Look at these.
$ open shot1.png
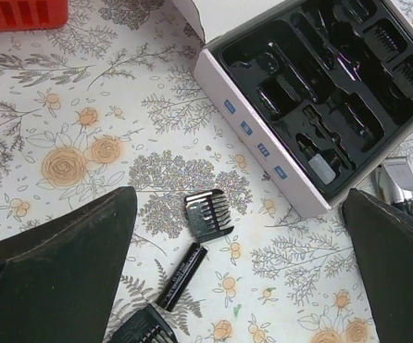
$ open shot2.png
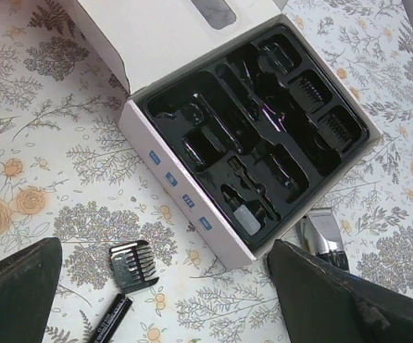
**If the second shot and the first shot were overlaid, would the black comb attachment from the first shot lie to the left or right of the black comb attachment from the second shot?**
right

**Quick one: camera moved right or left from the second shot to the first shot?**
left

